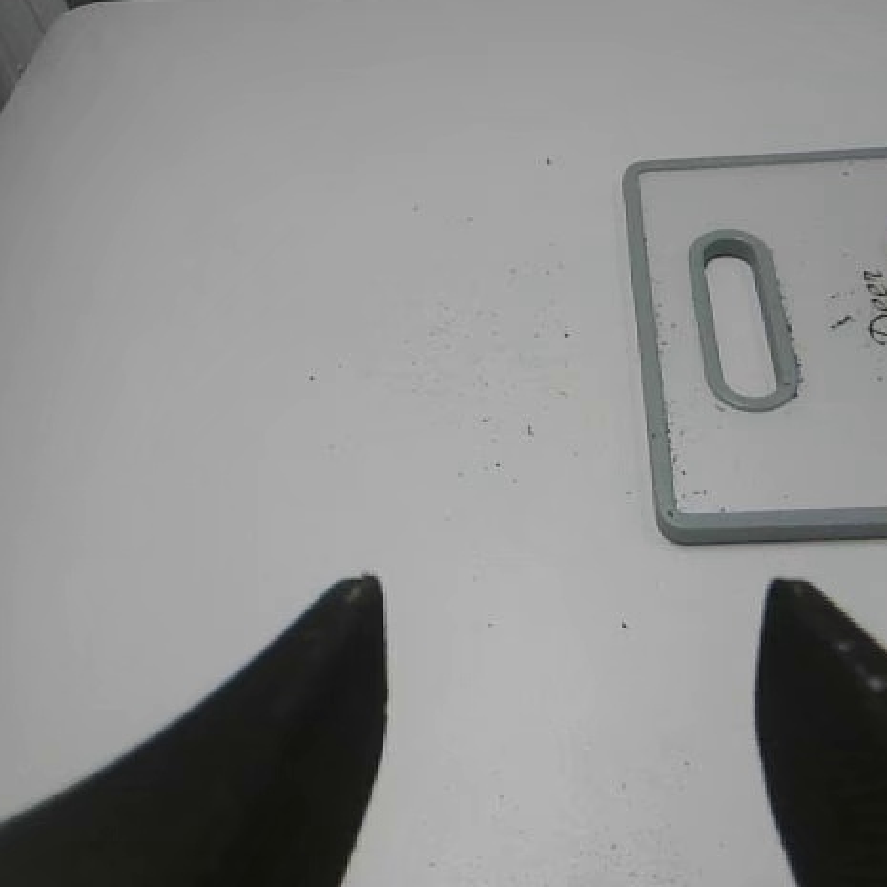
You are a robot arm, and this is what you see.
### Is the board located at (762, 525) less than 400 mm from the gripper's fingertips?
Yep.

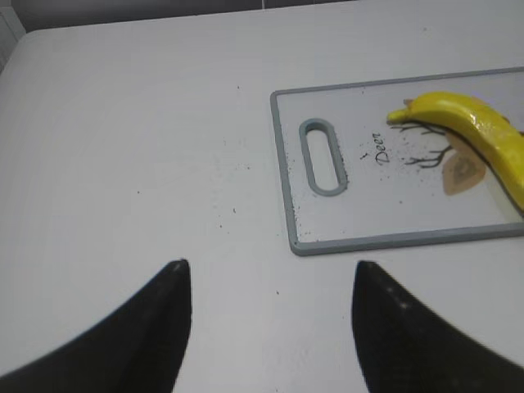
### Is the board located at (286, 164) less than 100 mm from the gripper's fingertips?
Nope.

